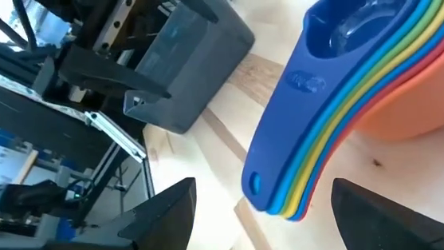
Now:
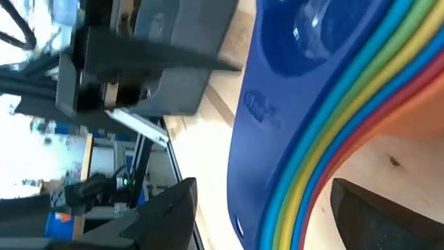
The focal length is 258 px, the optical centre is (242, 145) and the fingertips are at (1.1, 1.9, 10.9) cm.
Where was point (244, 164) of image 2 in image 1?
[274, 125]
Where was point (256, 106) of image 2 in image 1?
[298, 79]
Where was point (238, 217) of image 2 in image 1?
[257, 173]
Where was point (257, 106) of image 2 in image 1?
[300, 79]
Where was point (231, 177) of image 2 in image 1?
[258, 138]
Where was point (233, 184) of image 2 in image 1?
[258, 145]
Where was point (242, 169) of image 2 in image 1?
[271, 131]
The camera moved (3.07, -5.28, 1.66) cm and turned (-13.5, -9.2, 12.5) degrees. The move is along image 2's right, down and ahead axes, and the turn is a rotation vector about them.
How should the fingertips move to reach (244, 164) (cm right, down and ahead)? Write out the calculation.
Same point in image 1: (274, 125)
Lens distortion: small
With the camera's turn undone = (274, 125) rotated by (13.5, 9.2, -12.5) degrees = (307, 48)
Disparity in y = 48 - 164 = -116 px
Pixels from centre = 48 - 145 = -97 px
Depth = (focal length × move down - pixels from centre × move ahead) / disparity = (258 × (-5.28) - (-97) × 1.66) / (-116) = (-1362.24 - (-161.02)) / (-116) = -1201.22 / (-116) = 10.4 cm
Right of the camera = (x - centre x) × depth / focal length = (244 - 242) × 10.4 / 258 = 0.1 cm
Down from the camera = (y - centre y) × depth / focal length = (164 - 145) × 10.4 / 258 = 0.8 cm
Offset = (right, down, depth) - fingertips = (0.1, 0.8, 10.4) - (1.1, 1.9, 10.9) = (-1.0, -1.1, -0.5) cm
Between the fingers? maybe
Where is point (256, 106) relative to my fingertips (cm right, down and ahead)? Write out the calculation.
Same point in image 1: (298, 79)
Lens distortion: small
With the camera's turn undone = (298, 79) rotated by (13.5, 9.2, -12.5) degrees = (326, -14)
Disparity in y = -14 - 106 = -120 px
Pixels from centre = -14 - 145 = -159 px
Depth = (focal length × move down - pixels from centre × move ahead) / disparity = (258 × (-5.28) - (-159) × 1.66) / (-120) = (-1362.24 - (-263.94)) / (-120) = -1098.3 / (-120) = 9.2 cm
Right of the camera = (x - centre x) × depth / focal length = (256 - 242) × 9.2 / 258 = 0.5 cm
Down from the camera = (y - centre y) × depth / focal length = (106 - 145) × 9.2 / 258 = -1.4 cm
Offset = (right, down, depth) - fingertips = (0.5, -1.4, 9.2) - (1.1, 1.9, 10.9) = (-0.6, -3.3, -1.7) cm
Between the fingers? no
